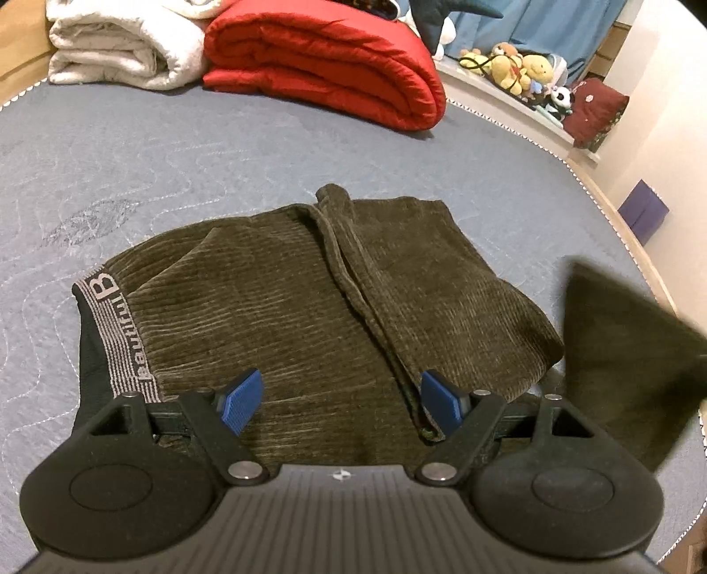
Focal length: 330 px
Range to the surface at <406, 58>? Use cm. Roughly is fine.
About 55 centimeters

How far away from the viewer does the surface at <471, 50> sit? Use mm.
About 1268 millimeters

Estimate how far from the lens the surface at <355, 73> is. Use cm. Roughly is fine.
About 59 centimeters

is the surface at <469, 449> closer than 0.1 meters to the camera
Yes

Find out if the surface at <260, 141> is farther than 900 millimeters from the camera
No

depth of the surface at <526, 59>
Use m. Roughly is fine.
About 1.05 meters

